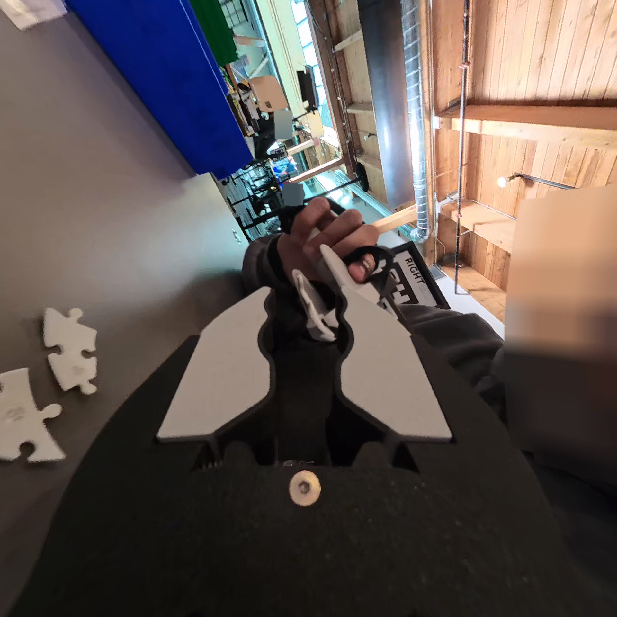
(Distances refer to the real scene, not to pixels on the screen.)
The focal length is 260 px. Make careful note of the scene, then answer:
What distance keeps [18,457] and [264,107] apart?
8.456 feet

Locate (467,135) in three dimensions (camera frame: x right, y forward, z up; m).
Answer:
(2.191, 3.577, 2.396)

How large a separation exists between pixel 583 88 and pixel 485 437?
365.2 cm

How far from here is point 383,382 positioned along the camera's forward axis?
0.07 meters

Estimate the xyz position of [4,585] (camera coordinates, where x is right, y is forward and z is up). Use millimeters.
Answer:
(-96, 82, -88)

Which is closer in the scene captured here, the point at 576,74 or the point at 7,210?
the point at 7,210

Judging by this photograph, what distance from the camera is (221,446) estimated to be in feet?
0.20

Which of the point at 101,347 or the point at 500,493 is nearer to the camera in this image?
the point at 500,493

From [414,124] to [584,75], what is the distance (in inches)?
61.85

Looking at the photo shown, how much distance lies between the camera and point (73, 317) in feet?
0.44

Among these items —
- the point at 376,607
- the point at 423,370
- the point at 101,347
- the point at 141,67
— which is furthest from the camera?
the point at 141,67

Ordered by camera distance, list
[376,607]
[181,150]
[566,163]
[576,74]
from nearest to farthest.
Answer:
[376,607] → [181,150] → [576,74] → [566,163]

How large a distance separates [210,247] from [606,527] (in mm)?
505

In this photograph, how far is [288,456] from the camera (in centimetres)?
29.1

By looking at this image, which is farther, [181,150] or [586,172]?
[586,172]

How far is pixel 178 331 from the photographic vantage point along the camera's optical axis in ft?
0.73

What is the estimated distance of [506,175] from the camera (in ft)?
10.65

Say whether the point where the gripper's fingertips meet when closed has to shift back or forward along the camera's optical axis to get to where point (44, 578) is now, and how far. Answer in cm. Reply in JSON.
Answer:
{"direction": "back", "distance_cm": 10.1}

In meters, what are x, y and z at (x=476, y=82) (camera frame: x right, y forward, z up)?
(2.039, 3.138, 2.740)

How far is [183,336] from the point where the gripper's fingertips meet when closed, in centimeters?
14.2

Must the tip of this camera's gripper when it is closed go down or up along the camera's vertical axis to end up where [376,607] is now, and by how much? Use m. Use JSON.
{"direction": "down", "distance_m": 0.052}

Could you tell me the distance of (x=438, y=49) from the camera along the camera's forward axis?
3180mm

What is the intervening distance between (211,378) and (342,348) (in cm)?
5.1

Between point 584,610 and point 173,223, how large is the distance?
0.35 meters

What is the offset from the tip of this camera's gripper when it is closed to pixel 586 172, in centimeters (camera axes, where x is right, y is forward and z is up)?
(256.6, 224.4, 124.6)

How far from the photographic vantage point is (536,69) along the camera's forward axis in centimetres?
247.6

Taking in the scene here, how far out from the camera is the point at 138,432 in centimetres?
6.2
